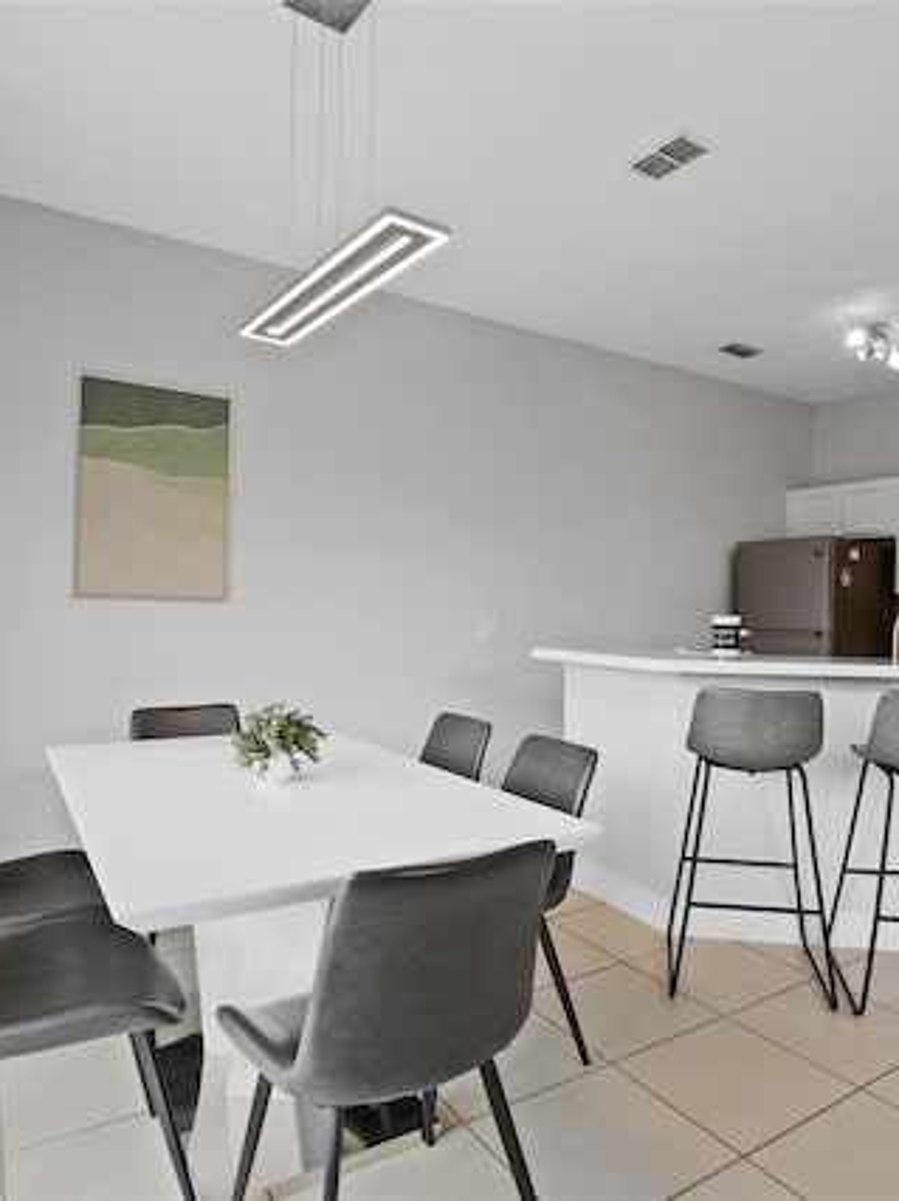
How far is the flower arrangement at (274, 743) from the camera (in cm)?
234.8
